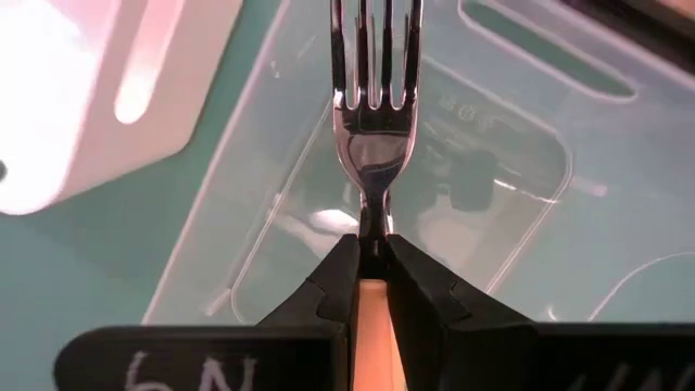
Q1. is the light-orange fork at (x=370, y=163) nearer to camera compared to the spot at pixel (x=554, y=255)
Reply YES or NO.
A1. YES

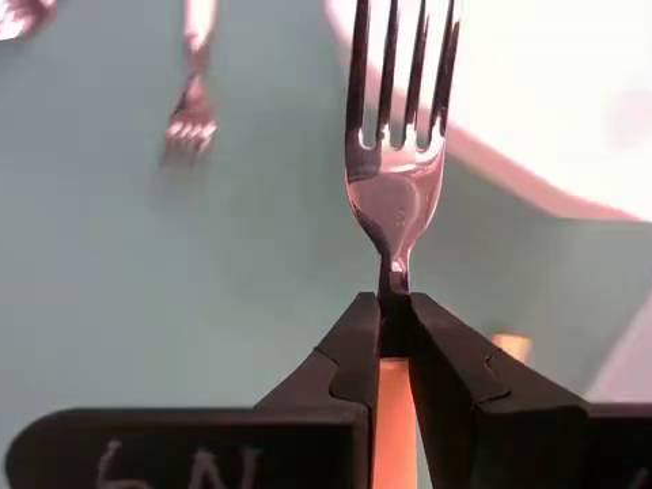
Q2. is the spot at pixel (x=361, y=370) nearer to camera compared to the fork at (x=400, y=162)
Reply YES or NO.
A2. YES

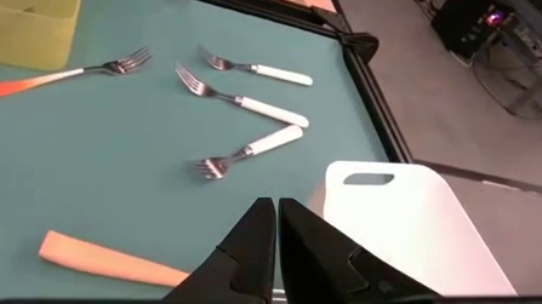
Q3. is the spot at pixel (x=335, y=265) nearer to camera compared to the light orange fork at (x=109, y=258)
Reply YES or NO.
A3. YES

